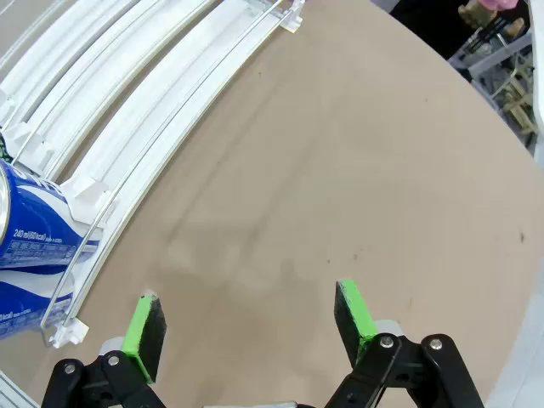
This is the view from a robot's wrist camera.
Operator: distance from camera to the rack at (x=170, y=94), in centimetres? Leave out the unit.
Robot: 28.1
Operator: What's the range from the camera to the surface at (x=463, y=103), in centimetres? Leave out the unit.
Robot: 27.3
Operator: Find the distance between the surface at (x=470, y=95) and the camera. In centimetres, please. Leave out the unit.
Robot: 27.5
